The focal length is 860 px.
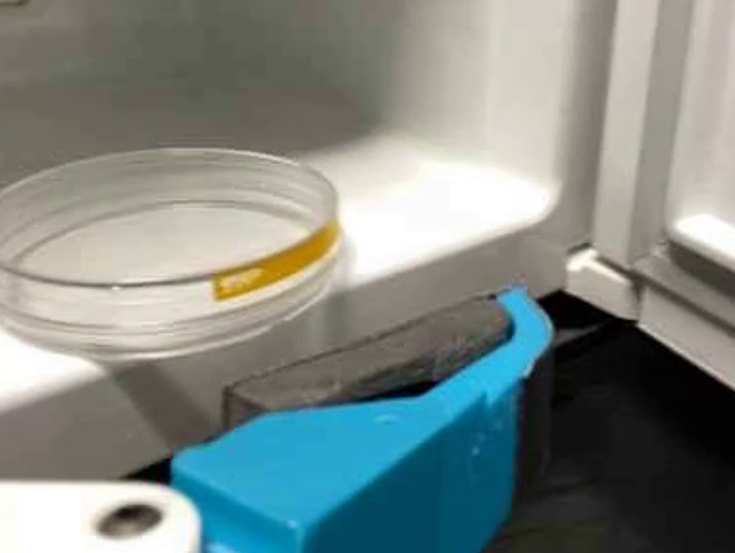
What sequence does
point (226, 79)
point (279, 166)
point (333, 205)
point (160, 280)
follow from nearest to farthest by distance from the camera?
point (160, 280), point (333, 205), point (279, 166), point (226, 79)

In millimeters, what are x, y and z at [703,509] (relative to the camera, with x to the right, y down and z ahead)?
(99, 68, 258)

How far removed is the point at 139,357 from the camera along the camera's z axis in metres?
0.209

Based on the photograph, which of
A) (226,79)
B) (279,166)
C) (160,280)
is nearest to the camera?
(160,280)

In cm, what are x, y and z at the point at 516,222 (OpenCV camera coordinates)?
(4.9, -1.8, 28.3)

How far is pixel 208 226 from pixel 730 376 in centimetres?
15.9

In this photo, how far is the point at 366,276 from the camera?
0.248 meters

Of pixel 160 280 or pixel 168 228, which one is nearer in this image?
pixel 160 280

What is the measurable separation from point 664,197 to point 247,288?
12.9cm

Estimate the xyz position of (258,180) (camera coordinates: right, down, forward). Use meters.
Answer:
(-0.034, -0.030, 0.273)

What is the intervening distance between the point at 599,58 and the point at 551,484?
5.24 inches

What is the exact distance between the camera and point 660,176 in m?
0.253

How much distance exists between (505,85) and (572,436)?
12.0 cm

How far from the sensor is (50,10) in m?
0.445

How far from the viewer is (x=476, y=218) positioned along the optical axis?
28.1 centimetres

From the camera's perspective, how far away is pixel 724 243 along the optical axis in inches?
9.06

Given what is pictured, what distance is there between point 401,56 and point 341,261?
12.2cm

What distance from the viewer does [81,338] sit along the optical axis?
206 mm

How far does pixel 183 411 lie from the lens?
225 millimetres

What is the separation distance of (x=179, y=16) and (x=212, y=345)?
0.317m

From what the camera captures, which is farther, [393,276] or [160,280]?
[393,276]

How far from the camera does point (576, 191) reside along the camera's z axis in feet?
0.948

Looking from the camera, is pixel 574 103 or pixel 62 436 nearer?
pixel 62 436
